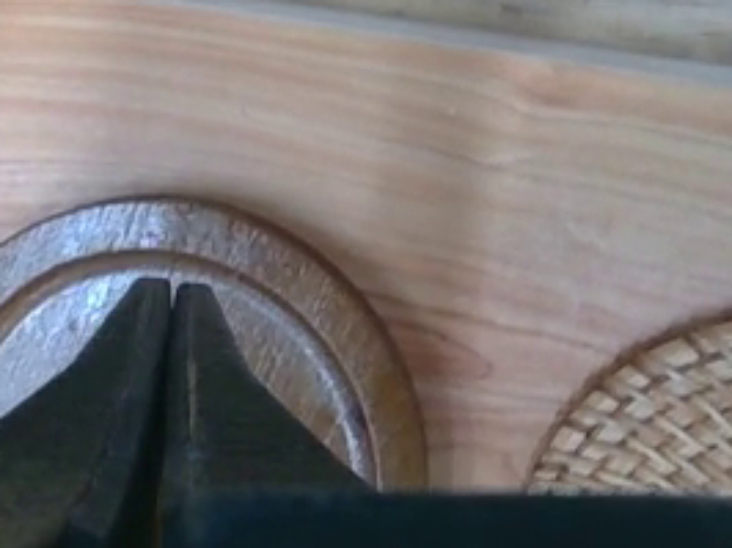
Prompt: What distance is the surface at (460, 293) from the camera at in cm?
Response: around 21.3 cm

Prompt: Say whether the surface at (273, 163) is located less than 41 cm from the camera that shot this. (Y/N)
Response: Y

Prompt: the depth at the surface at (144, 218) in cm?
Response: around 20.8 cm

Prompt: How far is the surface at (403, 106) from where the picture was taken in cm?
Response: around 20.9 cm

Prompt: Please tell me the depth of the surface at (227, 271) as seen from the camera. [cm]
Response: around 20.7 cm

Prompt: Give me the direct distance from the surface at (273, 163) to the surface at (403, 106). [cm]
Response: around 2.8 cm

